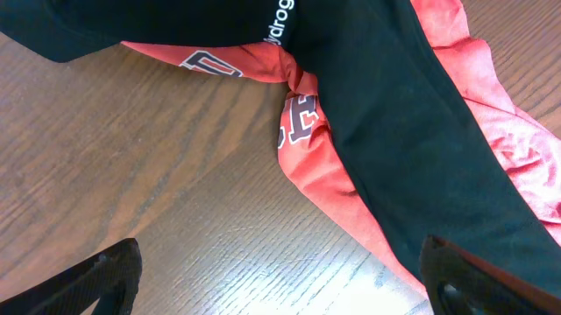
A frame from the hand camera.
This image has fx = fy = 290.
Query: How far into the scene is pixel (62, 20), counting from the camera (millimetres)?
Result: Roughly 196mm from the viewpoint.
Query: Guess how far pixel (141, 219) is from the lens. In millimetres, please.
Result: It's 246mm away.
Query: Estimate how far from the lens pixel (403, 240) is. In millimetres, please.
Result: Close to 235mm.
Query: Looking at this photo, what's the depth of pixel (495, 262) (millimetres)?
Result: Roughly 235mm.
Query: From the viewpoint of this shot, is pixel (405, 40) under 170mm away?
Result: no
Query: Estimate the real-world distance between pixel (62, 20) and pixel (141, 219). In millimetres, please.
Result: My estimate is 161mm.
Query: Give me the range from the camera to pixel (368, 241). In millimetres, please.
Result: Maybe 247mm.
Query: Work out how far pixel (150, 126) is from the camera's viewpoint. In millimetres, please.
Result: 247mm, roughly.
